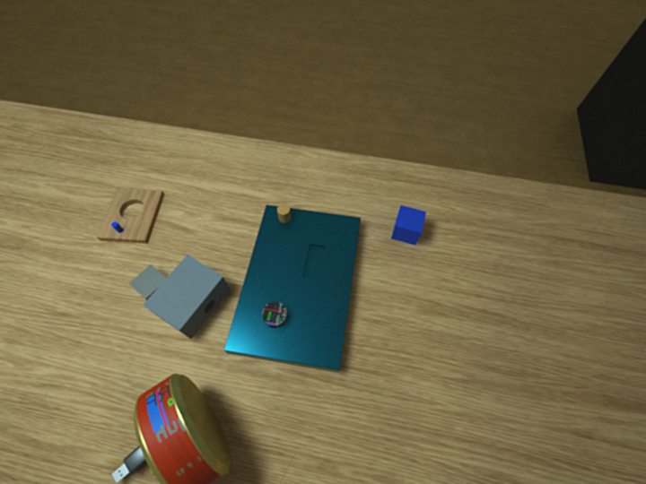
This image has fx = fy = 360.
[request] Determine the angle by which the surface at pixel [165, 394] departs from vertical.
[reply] 58 degrees.
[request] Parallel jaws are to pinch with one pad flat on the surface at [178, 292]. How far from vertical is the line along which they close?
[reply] 0 degrees.
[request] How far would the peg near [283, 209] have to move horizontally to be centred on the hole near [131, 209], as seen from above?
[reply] 17.8 cm.
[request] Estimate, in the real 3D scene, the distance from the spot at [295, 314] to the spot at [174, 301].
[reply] 11.3 cm.
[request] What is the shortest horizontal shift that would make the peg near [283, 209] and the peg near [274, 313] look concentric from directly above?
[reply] 11.2 cm.
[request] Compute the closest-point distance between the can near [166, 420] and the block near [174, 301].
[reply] 4.0 cm.
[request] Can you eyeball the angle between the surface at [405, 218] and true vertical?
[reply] 90 degrees.
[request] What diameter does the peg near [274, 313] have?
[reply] 2.3 cm.
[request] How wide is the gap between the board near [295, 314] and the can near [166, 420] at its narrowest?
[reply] 3.7 cm.
